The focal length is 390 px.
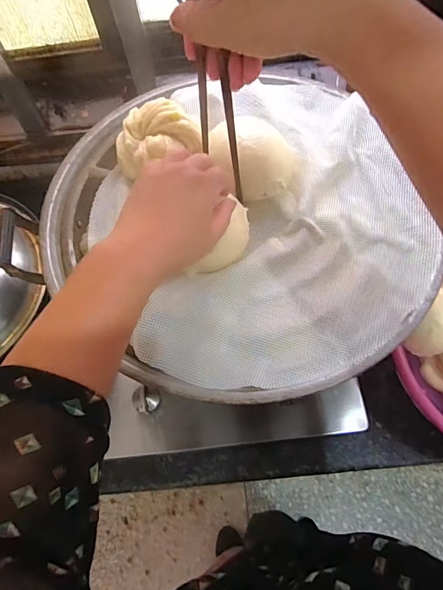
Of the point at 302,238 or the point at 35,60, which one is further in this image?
the point at 35,60

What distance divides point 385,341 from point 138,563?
45.36 inches

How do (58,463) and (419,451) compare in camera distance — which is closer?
(58,463)

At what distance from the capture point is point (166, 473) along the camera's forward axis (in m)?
0.533

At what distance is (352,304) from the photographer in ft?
1.193

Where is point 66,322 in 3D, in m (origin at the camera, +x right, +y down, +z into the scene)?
(-0.096, 0.017, 0.240)

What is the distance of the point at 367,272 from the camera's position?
373 mm

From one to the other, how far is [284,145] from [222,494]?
1.112 metres

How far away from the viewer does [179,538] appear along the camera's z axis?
115.3 cm

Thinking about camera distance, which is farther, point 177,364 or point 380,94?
point 177,364

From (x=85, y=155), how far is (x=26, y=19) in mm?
345

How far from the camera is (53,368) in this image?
0.220 meters

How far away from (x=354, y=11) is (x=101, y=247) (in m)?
0.191

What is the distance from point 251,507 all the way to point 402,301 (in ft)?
3.471

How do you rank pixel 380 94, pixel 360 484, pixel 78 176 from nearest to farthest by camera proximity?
pixel 380 94 < pixel 78 176 < pixel 360 484

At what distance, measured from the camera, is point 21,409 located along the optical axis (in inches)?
8.36

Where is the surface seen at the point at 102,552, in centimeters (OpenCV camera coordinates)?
(-35.1, 75.7, 116.0)

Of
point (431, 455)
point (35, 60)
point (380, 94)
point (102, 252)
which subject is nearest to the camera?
point (380, 94)

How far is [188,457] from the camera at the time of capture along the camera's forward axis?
1.775 ft

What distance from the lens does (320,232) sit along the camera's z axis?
390 millimetres

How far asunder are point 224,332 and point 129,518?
1.091 meters

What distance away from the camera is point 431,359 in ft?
1.711

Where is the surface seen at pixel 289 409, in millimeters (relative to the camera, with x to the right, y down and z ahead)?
(186, 316, 1075)
